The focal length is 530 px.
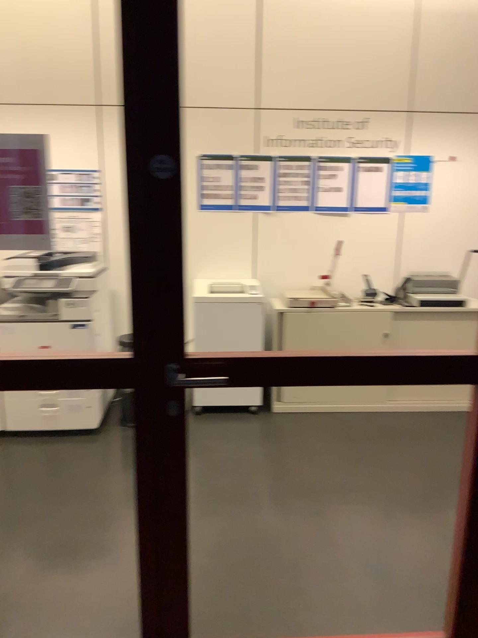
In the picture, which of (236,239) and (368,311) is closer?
(368,311)

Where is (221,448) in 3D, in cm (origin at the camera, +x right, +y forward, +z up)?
(-10, 332, -86)

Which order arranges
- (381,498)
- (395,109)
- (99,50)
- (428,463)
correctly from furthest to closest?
(395,109) → (99,50) → (428,463) → (381,498)

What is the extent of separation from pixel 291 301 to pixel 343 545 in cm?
188

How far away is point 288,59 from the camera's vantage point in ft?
12.5

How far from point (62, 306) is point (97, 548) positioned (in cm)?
156

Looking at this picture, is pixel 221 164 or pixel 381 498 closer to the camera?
pixel 381 498

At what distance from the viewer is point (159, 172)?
1.37 m

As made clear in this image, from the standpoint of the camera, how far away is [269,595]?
6.84 feet

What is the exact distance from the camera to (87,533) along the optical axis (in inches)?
95.9

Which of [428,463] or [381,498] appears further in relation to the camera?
[428,463]

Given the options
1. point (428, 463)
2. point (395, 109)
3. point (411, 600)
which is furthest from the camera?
point (395, 109)

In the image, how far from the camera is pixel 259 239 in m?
4.07

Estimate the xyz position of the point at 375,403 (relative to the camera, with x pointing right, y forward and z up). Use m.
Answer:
(1.02, 3.89, -0.68)

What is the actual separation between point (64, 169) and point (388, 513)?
3019 millimetres

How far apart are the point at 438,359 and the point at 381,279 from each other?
2.75m

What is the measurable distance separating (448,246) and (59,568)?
347 cm

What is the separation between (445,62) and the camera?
12.7 feet

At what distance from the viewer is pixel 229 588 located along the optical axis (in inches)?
83.4

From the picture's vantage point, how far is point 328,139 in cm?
394

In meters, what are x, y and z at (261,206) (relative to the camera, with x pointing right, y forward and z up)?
(0.18, 4.00, 0.80)

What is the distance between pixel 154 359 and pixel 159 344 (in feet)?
0.15

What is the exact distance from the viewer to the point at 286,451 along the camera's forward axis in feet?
10.8
